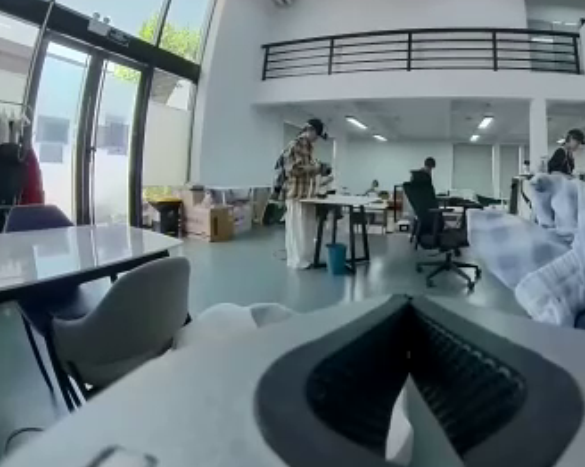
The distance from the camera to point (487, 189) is 20.4 feet.
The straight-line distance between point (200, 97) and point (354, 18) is 10.0 feet.
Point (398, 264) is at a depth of 9.2 feet.
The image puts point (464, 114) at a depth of 13.3 feet.
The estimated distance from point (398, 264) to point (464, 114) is 11.7 feet.
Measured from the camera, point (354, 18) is 12.7 feet away.
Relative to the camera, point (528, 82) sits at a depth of 7.9 feet.
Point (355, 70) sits 13.1 feet from the camera.
